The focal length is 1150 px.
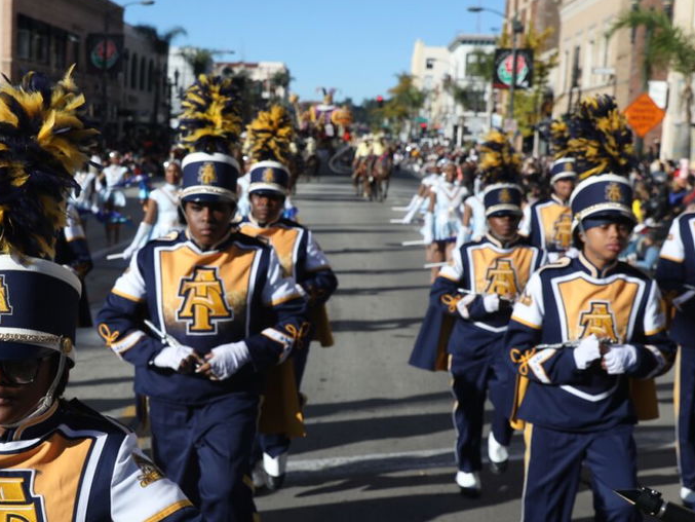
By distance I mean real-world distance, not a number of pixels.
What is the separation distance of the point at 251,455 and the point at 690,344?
3.57m

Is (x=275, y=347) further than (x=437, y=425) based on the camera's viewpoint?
No

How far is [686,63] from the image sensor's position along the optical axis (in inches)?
1173

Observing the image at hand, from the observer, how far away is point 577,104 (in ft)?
29.9

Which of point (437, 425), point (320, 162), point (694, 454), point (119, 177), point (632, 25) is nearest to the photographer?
point (694, 454)

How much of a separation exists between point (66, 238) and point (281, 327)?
4305 millimetres

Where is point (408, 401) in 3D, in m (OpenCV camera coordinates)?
(0.56, 1.33, 11.01)

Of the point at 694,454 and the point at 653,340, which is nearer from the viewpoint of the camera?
the point at 653,340

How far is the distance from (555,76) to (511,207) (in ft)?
196

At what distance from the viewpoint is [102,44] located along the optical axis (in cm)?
3767

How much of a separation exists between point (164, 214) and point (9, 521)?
11771mm

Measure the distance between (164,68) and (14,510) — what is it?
7904 centimetres

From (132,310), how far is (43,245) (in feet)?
9.74

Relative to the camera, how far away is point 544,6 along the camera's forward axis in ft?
267

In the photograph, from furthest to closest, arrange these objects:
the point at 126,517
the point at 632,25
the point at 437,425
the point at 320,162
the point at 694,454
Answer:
the point at 320,162, the point at 632,25, the point at 437,425, the point at 694,454, the point at 126,517

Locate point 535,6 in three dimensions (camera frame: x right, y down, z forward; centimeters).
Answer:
(1265, -1739, 8310)

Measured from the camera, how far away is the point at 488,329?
831 centimetres

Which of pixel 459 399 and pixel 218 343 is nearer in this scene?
pixel 218 343

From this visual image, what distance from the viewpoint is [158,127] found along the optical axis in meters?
66.6

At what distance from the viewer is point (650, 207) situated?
22.0 meters

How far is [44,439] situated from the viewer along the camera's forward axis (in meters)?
2.82

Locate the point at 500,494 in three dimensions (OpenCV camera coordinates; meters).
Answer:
(1.05, 1.63, 8.14)

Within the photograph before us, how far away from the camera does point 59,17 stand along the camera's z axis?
60.6 m
